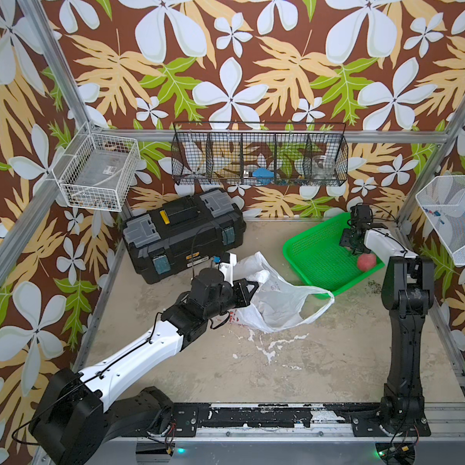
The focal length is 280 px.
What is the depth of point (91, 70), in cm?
81.6
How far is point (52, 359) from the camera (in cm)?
78.1
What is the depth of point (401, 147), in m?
1.005
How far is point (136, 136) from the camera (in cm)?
93.3
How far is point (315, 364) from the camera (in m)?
0.858
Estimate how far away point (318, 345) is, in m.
0.890
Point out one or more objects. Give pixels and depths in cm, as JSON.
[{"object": "black tool case", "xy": [161, 243], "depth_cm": 92.0}, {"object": "blue object in rear basket", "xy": [263, 175], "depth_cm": 96.1}, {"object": "black wire basket", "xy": [228, 153], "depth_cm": 99.5}, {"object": "black base rail", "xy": [362, 420], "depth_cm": 75.7}]
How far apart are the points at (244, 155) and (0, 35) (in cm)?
66.2
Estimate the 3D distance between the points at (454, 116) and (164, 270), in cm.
107.3
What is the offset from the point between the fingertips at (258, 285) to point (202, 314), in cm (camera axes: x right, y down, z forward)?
-12.5, 4.0, -17.6
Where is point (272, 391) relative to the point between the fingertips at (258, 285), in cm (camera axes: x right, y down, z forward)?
4.1, 30.8, 2.2
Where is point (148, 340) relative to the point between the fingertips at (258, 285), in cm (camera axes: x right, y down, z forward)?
-21.0, 6.7, -26.4
